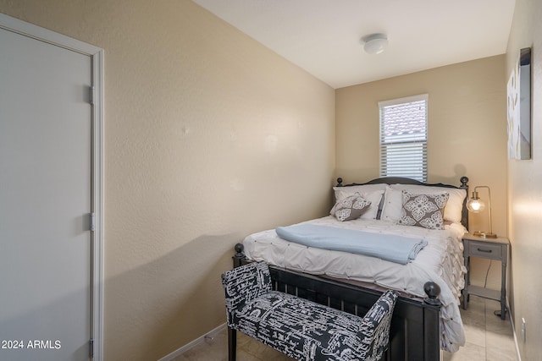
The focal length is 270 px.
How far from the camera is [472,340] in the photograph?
2.23 meters

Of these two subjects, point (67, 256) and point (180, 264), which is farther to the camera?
point (180, 264)

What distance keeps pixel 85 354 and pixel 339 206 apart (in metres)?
2.72

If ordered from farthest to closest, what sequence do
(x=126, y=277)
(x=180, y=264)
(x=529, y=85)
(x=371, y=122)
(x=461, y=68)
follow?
(x=371, y=122) → (x=461, y=68) → (x=180, y=264) → (x=126, y=277) → (x=529, y=85)

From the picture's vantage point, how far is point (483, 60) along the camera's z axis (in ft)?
10.4

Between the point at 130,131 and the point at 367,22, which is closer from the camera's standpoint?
the point at 130,131

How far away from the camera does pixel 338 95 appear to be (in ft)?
14.1

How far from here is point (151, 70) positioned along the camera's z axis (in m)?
1.93

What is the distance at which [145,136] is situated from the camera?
6.22 feet

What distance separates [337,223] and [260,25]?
2.16 meters

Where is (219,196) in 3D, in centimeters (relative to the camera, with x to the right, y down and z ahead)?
(-45, 14, 242)

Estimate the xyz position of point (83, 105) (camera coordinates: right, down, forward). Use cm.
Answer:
(-108, -44, 159)

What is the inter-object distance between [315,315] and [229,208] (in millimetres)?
1212

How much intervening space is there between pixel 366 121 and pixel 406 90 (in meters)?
0.64

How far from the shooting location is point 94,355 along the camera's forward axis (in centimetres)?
162

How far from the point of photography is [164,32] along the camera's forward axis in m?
2.01

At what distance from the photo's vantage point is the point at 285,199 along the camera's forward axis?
3.27 meters

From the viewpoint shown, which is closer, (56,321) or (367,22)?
(56,321)

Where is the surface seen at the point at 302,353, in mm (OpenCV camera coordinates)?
(168, 918, 1451)

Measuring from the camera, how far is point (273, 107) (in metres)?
3.08

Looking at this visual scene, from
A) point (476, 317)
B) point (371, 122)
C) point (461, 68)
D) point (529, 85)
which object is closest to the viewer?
point (529, 85)

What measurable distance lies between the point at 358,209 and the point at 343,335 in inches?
78.6

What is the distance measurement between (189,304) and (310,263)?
1.02 m
